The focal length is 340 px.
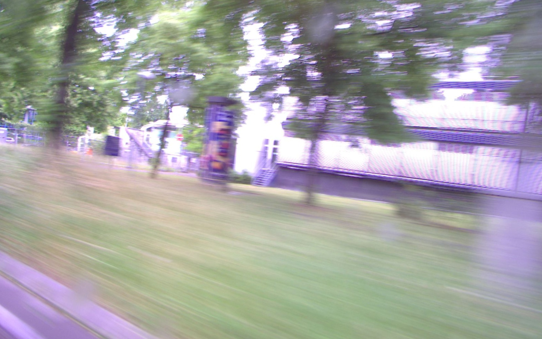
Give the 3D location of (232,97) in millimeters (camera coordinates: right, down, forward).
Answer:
(-1736, -3140, 15478)

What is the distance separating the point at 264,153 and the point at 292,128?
15.5m

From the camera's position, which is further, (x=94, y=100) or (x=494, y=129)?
(x=94, y=100)

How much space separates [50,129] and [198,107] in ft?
46.0

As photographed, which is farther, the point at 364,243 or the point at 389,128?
the point at 389,128

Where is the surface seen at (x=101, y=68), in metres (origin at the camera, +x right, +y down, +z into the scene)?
(-4.46, -2.55, 9.06)

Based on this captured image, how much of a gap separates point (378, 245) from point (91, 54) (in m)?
5.07

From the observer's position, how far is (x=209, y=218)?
4.96 meters

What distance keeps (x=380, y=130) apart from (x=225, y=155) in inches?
270

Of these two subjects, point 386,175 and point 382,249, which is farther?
point 386,175

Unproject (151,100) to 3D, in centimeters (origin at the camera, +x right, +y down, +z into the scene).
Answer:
(-733, -406, 2092)

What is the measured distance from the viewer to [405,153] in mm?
25008

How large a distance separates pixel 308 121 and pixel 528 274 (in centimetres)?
1279

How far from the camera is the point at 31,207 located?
377 centimetres

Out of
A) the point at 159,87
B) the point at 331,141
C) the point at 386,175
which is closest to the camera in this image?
the point at 159,87

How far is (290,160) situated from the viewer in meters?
29.3

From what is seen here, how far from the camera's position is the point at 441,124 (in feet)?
79.8

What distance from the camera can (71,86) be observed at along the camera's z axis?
595 centimetres

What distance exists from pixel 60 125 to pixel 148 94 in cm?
1408

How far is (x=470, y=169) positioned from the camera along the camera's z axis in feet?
75.6

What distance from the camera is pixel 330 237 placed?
19.3ft

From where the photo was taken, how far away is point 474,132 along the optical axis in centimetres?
2723

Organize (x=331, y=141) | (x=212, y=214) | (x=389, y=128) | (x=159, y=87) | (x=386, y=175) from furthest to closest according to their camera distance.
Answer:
(x=331, y=141) > (x=386, y=175) > (x=159, y=87) > (x=389, y=128) > (x=212, y=214)
